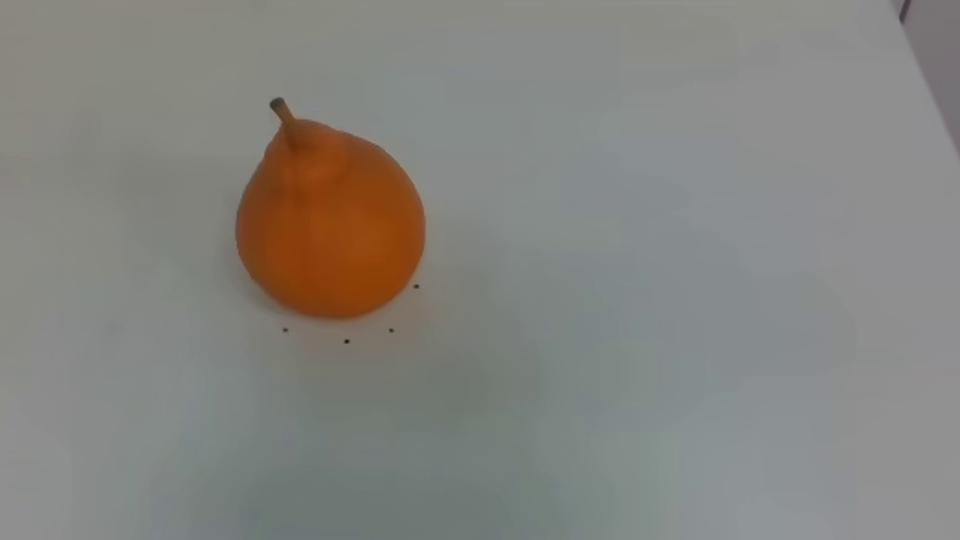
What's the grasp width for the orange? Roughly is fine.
8cm
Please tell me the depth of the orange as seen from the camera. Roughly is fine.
45cm
